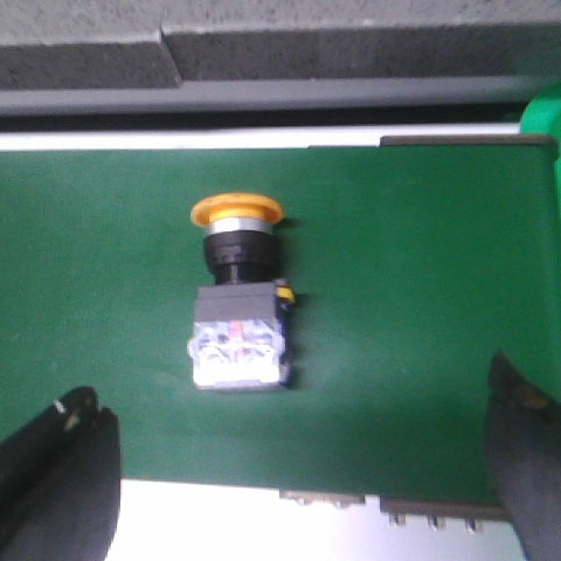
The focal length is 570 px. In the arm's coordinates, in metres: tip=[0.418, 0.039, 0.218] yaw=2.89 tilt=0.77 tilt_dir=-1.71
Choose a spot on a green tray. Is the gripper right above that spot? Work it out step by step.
Green tray: at (61, 269)
Where the gripper would land: (332, 468)
Error right in the picture: about -0.117 m
Error up in the picture: about 0.087 m
Picture right, in the arm's axes = (cos(yaw), sin(yaw)) = (cos(2.89), sin(2.89)) = (-0.969, 0.249)
Picture up, in the arm's axes = (-sin(yaw), cos(yaw)) = (-0.249, -0.969)
Move = error right * picture right + error up * picture up = -0.117 * (-0.969, 0.249) + 0.087 * (-0.249, -0.969) = (0.092, -0.113) m
New position = tip + move = (0.418, 0.039) + (0.092, -0.113) = (0.510, -0.074) m
Distance to move = sqrt(0.092^2 + (-0.113)^2) = 0.146 m
Lined up (within 0.02 m)? 0.146 >= 0.02, so no
